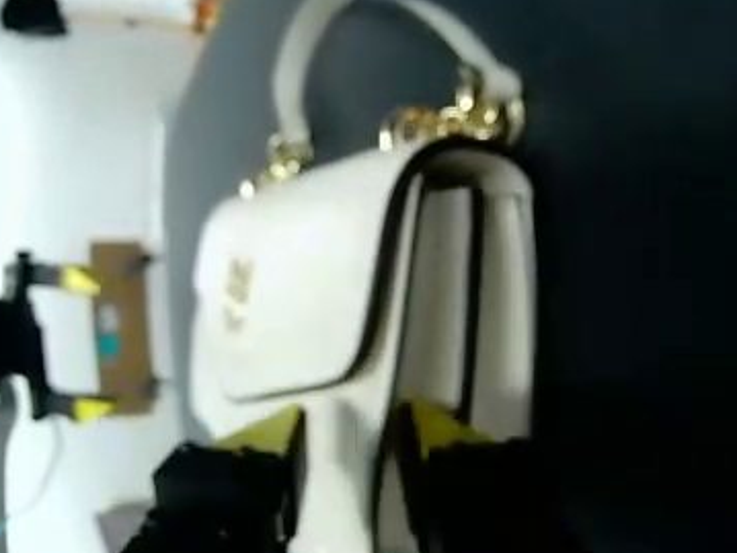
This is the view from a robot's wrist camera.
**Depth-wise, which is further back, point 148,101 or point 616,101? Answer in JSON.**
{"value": "point 148,101"}

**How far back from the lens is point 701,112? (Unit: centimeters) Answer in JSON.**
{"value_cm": 7.2}

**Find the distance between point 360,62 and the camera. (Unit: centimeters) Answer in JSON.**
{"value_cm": 19.1}

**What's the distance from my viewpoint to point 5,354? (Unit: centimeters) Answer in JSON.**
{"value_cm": 26.9}

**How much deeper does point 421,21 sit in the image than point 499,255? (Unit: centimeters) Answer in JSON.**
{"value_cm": 3.6}

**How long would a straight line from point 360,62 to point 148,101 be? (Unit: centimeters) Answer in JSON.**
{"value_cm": 275.4}

